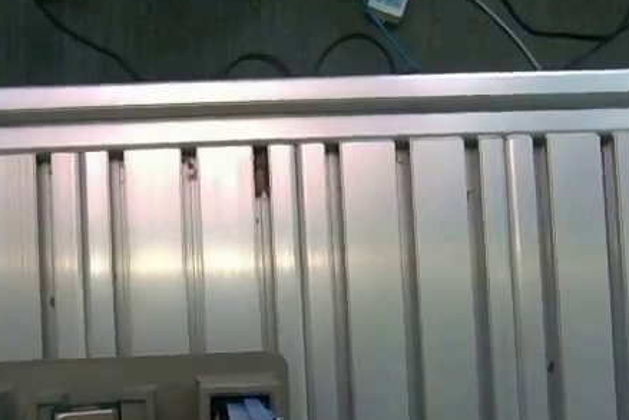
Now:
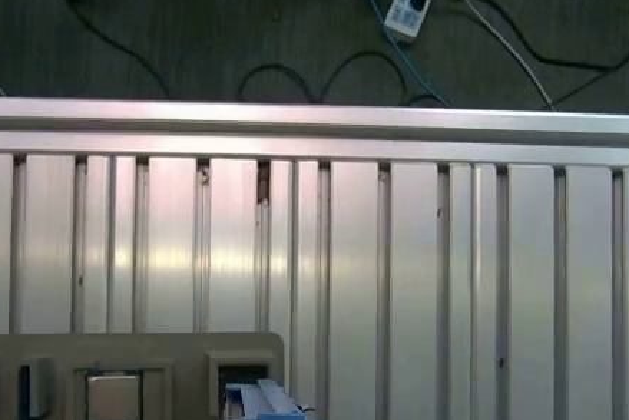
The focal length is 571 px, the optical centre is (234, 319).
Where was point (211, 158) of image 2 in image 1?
[197, 147]
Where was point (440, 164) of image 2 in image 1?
[467, 138]
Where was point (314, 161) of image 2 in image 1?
[319, 143]
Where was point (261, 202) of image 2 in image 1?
[260, 196]
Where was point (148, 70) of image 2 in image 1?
[124, 68]
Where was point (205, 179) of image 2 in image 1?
[192, 173]
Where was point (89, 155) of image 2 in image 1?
[53, 153]
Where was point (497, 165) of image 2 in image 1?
[534, 135]
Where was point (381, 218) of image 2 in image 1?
[402, 206]
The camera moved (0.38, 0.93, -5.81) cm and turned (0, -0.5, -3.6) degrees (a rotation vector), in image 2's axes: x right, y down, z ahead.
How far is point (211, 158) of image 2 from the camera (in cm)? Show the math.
Match in image 1: (197, 147)
Lens distortion: small
Without the rotation = (197, 147) rotated by (0, 0.5, 3.6) degrees = (213, 145)
Parallax in y = 145 − 158 = -13 px
Pixels from centre = 145 − 319 = -174 px
Depth = (focal length × move down − pixels from centre × move ahead) ÷ parallax = (571 × 0.93 − (-174) × (-5.81)) ÷ (-13) = (531.03 − 1010.94) ÷ (-13) = -479.91 ÷ (-13) = 36.9 cm
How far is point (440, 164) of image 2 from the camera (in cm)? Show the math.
Match in image 1: (467, 138)
Lens distortion: small
Without the rotation = (467, 138) rotated by (0, 0.5, 3.6) degrees = (484, 153)
Parallax in x = 484 − 440 = 44 px
Pixels from centre = 484 − 234 = 250 px
Depth = (focal length × move right − pixels from centre × move ahead) ÷ parallax = (571 × 0.38 − 250 × (-5.81)) ÷ 44 = (216.98 − (-1452.5)) ÷ 44 = 1669.48 ÷ 44 = 37.9 cm
